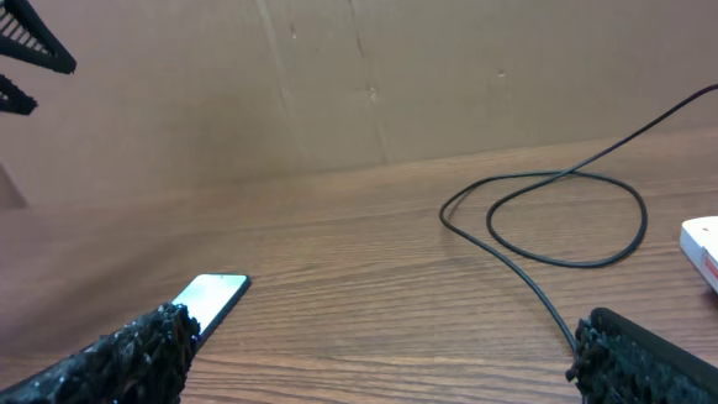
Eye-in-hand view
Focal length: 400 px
- How far is it, along the gripper's heading, from the fingertips to the phone in centimeters?
- 26.2 centimeters from the fingertips.
- lateral delta fingertips to the phone
Give it in centimeters.
- 19.1 centimeters left, approximately.
